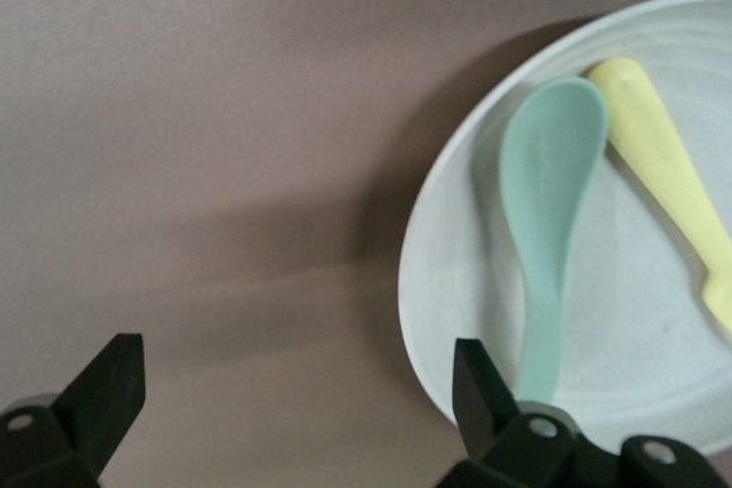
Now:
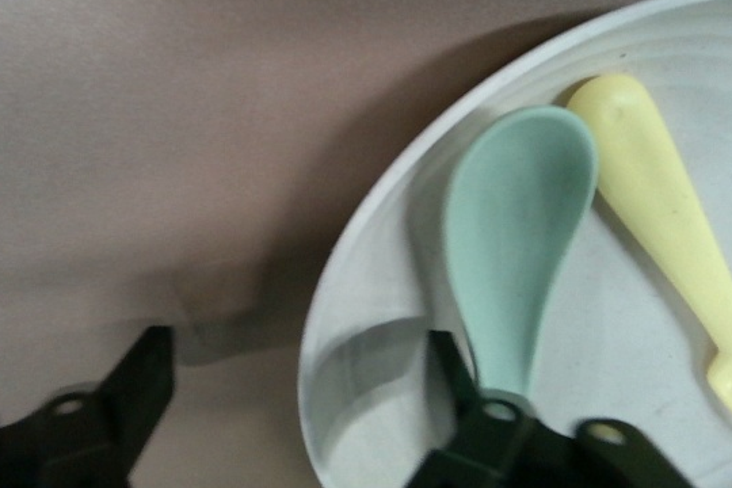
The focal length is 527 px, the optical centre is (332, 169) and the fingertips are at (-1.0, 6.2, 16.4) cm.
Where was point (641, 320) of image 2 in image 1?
[648, 248]
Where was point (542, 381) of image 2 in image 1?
[573, 300]
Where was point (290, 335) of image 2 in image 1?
[385, 251]
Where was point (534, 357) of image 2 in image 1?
[566, 276]
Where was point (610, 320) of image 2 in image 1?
[624, 248]
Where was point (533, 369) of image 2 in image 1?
[565, 287]
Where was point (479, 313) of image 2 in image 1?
[525, 236]
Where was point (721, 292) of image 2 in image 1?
[708, 223]
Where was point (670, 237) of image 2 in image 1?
[666, 179]
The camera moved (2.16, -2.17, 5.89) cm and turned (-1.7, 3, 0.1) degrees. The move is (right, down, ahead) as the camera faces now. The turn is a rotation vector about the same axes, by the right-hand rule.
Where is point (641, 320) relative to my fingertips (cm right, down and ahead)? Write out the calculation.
Match in image 1: (648, 248)
Lens distortion: small
Corrected for the turn = (648, 248) rotated by (1.7, -3, -0.1) degrees = (611, 230)
Parallax in y = 230 − 320 = -90 px
Pixels from centre = 230 − 169 = 61 px
Depth = (focal length × move down − pixels from centre × move ahead) ÷ parallax = (527 × (-2.17) − 61 × 5.89) ÷ (-90) = (-1143.59 − 359.29) ÷ (-90) = -1502.88 ÷ (-90) = 16.7 cm
Right of the camera = (x − centre x) × depth ÷ focal length = (641 − 332) × 16.7 ÷ 527 = 9.8 cm
Down from the camera = (y − centre y) × depth ÷ focal length = (320 − 169) × 16.7 ÷ 527 = 4.8 cm
Offset = (right, down, depth) − fingertips = (9.8, 4.8, 16.7) − (-1.0, 6.2, 16.4) = (10.8, -1.4, 0.3) cm
Would the fingertips close on that exact spot? no
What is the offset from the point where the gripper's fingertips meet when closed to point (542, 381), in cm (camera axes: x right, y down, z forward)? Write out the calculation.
Match in image 1: (573, 300)
Lens distortion: small
Corrected for the turn = (573, 300) rotated by (1.7, -3, -0.1) degrees = (539, 280)
Parallax in y = 280 − 381 = -101 px
Pixels from centre = 280 − 169 = 111 px
Depth = (focal length × move down − pixels from centre × move ahead) ÷ parallax = (527 × (-2.17) − 111 × 5.89) ÷ (-101) = (-1143.59 − 653.79) ÷ (-101) = -1797.38 ÷ (-101) = 17.8 cm
Right of the camera = (x − centre x) × depth ÷ focal length = (542 − 332) × 17.8 ÷ 527 = 7.1 cm
Down from the camera = (y − centre y) × depth ÷ focal length = (381 − 169) × 17.8 ÷ 527 = 7.2 cm
Offset = (right, down, depth) − fingertips = (7.1, 7.2, 17.8) − (-1.0, 6.2, 16.4) = (8.1, 1.0, 1.4) cm
Would the fingertips close on that exact spot? no
